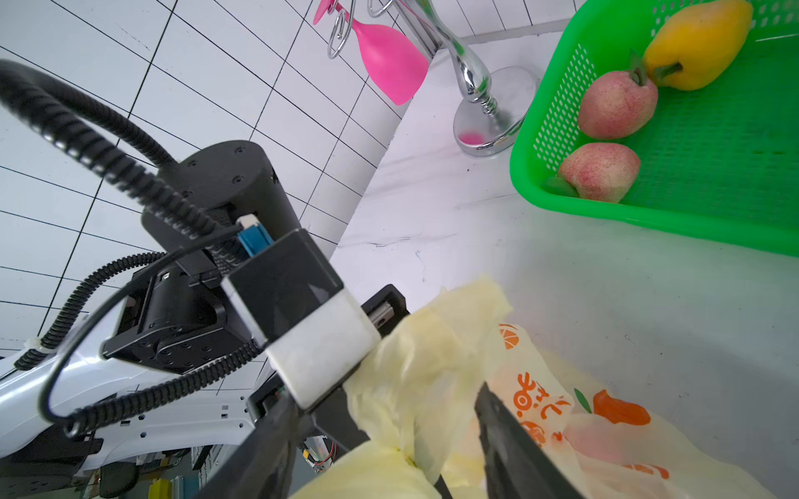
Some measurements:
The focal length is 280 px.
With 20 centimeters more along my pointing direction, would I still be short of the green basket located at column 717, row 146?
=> Yes.
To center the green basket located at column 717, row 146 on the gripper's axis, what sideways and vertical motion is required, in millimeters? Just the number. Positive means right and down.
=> 332, -48
